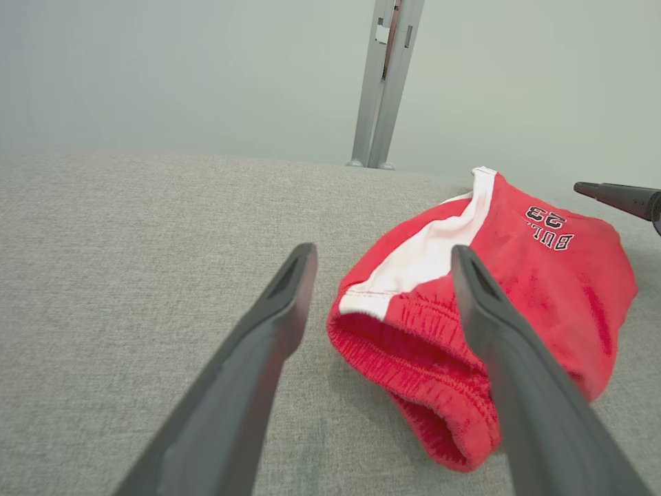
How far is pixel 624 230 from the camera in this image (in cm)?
34.0

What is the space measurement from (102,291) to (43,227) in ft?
0.285

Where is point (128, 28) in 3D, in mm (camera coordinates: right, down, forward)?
(-313, -341, 535)

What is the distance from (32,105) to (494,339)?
2.620 feet

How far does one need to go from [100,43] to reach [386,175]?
51.4 cm

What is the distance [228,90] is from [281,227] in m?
0.443

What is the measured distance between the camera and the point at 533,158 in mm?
712

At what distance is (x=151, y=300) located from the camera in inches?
8.18

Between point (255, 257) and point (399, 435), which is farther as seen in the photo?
point (255, 257)

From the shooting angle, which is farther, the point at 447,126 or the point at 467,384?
the point at 447,126

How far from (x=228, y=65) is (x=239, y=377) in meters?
0.627

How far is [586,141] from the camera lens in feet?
2.262

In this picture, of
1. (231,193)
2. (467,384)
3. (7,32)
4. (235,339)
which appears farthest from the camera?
(7,32)

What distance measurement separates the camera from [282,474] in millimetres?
147

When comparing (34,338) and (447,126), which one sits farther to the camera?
(447,126)

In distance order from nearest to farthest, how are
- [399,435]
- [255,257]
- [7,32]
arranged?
[399,435] → [255,257] → [7,32]

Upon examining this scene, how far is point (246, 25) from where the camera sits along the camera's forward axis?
53.9 centimetres

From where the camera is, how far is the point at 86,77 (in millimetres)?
577

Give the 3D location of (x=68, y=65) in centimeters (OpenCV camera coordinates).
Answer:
(-42.1, -29.4, 56.5)

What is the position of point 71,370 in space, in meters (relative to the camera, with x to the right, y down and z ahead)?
(-0.123, 0.059, 0.173)

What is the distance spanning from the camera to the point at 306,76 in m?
0.590

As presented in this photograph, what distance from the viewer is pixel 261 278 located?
22.7cm

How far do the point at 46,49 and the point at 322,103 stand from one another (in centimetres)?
44.0
